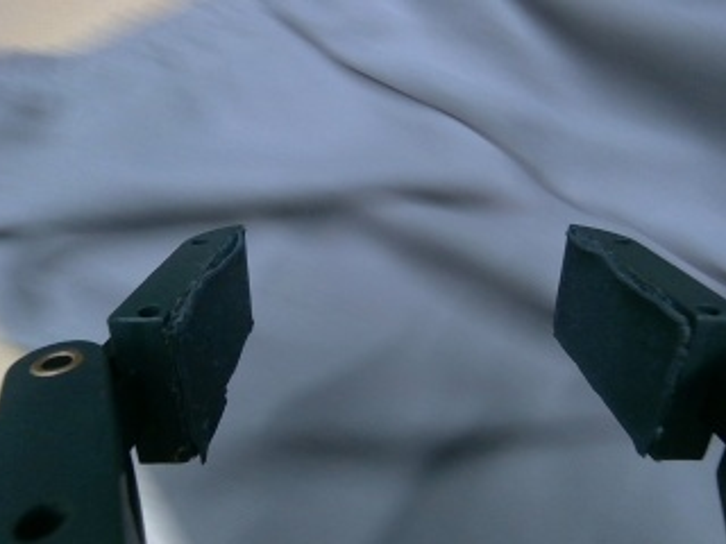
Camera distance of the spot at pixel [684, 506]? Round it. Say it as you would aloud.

Five inches

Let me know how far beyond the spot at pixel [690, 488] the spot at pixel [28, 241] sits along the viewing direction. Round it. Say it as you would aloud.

Two inches

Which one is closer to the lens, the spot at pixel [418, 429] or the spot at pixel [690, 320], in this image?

The spot at pixel [690, 320]

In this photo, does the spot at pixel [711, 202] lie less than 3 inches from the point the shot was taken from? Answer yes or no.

No

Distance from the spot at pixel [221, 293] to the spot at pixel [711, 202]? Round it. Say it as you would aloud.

Seven inches

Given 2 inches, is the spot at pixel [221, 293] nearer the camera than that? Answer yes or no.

No

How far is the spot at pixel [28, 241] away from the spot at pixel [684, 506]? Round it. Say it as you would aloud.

Nine inches

